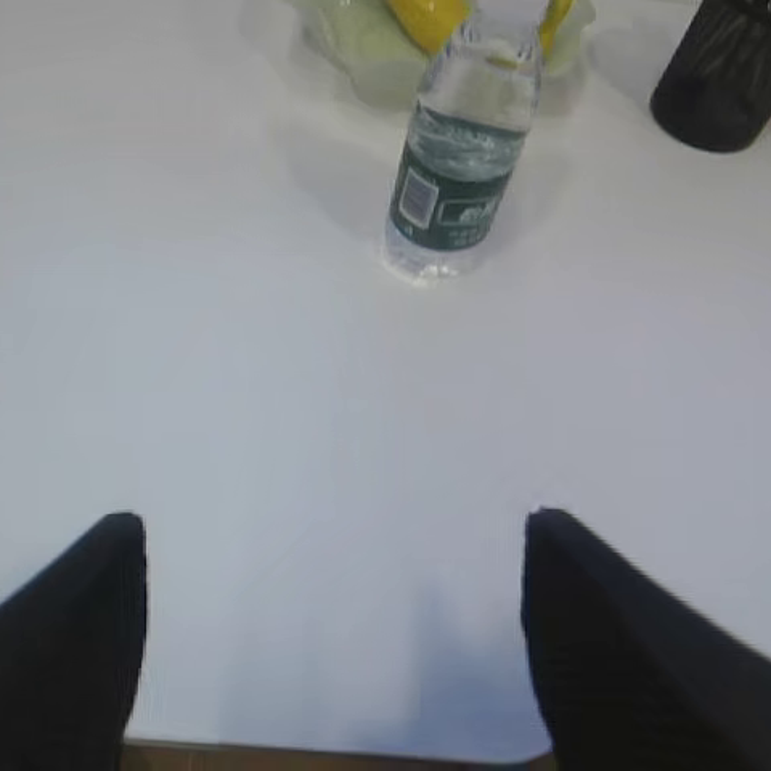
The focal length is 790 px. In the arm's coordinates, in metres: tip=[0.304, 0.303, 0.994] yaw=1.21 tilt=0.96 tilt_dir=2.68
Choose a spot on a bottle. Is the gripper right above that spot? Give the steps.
Bottle: pixel (473, 116)
Spot straight below the gripper: (246, 762)
Gap right in the image ≈ 0.085 m
Gap up in the image ≈ 0.262 m
Image right, in the arm's axes = (cos(yaw), sin(yaw)) = (cos(1.21), sin(1.21)) = (0.353, 0.936)
Image up, in the arm's axes = (-sin(yaw), cos(yaw)) = (-0.936, 0.353)
Move = gap right × image right + gap up × image up = 0.085 × (0.353, 0.936) + 0.262 × (-0.936, 0.353) = (-0.215, 0.172) m
New position = tip + move = (0.304, 0.303) + (-0.215, 0.172) = (0.089, 0.475) m
Length of the move = √((-0.215)² + 0.172²) = 0.275 m
Lined up (within 0.02 m)? 0.275 ≥ 0.02, so no
